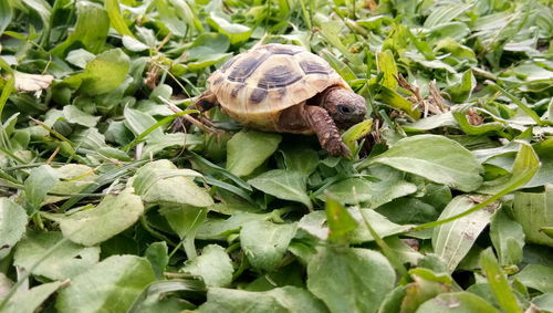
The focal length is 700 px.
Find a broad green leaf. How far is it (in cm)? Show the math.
Position in the image: (434, 160)
Endpoints: (362, 162), (480, 170)
Span in the image = √((480 − 362)² + (170 − 162)²) = 118 px
Real span ≈ 4.5 cm
Distance from the camera = focal length × real span ÷ span in the image = 700 × 4.5 ÷ 118 = 26.7 cm
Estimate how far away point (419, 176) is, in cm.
26.6
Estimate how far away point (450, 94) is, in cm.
34.1
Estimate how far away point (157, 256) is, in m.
0.234
